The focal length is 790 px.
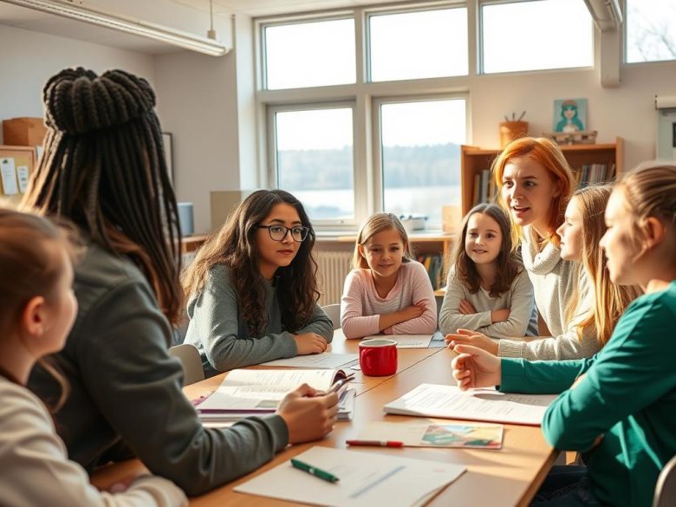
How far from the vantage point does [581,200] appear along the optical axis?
6.80ft

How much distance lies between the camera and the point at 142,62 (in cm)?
665

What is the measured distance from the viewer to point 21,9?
5.05 metres

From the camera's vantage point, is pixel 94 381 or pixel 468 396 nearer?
pixel 94 381

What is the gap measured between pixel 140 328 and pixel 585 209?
4.39 ft

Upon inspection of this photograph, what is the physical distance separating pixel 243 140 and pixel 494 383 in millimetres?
4977

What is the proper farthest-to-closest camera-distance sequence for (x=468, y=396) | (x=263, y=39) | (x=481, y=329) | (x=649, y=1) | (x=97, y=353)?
(x=263, y=39), (x=649, y=1), (x=481, y=329), (x=468, y=396), (x=97, y=353)

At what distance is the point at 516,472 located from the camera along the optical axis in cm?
132

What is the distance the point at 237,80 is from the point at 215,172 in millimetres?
776

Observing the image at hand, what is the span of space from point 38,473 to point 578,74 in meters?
5.37

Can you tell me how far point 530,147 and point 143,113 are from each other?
5.43 ft

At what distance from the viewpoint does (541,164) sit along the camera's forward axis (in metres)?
2.59

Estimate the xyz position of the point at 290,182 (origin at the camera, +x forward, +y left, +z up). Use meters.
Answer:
(6.83, 0.40, 0.61)

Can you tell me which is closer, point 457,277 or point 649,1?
point 457,277

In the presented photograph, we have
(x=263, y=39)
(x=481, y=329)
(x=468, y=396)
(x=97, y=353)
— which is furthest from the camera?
(x=263, y=39)

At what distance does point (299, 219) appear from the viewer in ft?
8.67

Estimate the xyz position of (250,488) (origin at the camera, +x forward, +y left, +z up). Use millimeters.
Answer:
(1246, 136, -367)

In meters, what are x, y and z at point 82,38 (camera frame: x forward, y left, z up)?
(5.99, 1.91, 1.61)

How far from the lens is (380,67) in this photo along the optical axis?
637 cm

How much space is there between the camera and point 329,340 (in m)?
2.70

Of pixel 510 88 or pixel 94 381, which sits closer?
pixel 94 381

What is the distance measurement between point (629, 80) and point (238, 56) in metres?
2.99

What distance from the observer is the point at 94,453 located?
4.02ft
